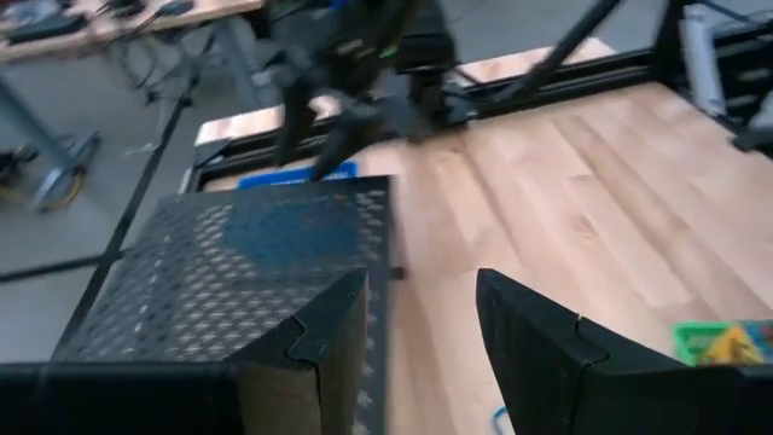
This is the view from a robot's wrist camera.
the green basket near (696, 334) side relative to gripper (left/right): Right
EE vertical move in image to aim at the green basket near (696, 334): Down
TCP to the green basket near (696, 334) along tool axis: 6 inches
